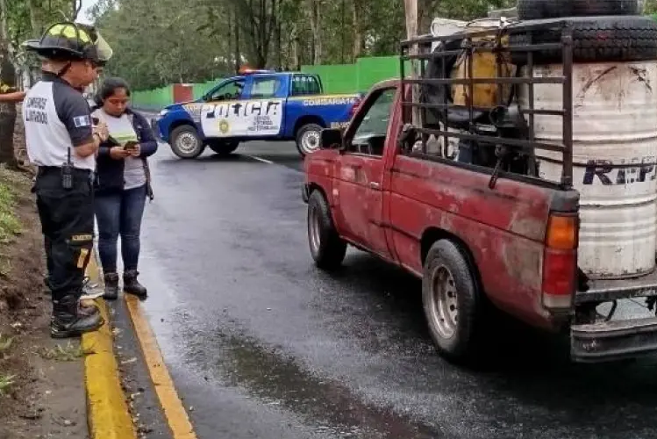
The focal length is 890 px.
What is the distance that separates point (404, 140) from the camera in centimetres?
592

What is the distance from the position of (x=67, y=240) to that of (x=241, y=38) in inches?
2227

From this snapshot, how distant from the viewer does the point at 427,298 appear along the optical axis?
17.6ft

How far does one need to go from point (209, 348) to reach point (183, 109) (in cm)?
1468

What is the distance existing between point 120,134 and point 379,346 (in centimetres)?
240

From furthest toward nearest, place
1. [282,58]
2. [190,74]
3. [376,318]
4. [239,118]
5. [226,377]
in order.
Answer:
1. [190,74]
2. [282,58]
3. [239,118]
4. [376,318]
5. [226,377]

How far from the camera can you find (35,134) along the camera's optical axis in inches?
208

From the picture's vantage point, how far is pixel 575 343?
4.09 meters

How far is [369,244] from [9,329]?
2.53m

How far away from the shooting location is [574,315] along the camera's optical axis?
4.20m

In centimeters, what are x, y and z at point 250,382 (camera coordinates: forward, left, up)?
(506, 44, -91)

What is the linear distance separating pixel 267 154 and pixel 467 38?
52.1 feet

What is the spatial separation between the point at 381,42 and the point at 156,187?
1210 inches

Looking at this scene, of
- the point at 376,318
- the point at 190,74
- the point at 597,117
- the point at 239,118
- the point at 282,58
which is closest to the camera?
the point at 597,117

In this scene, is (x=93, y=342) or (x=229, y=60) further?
(x=229, y=60)

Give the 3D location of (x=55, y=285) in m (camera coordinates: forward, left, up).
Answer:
(5.55, 1.66, -0.40)

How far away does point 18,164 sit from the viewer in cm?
1337

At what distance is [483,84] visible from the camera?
504cm

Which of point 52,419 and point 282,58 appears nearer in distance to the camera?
point 52,419

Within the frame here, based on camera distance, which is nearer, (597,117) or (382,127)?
(597,117)

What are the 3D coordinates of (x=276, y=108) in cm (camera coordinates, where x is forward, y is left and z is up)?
(1905, 109, 236)

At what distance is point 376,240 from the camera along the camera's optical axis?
641 cm

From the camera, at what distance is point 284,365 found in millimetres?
5333
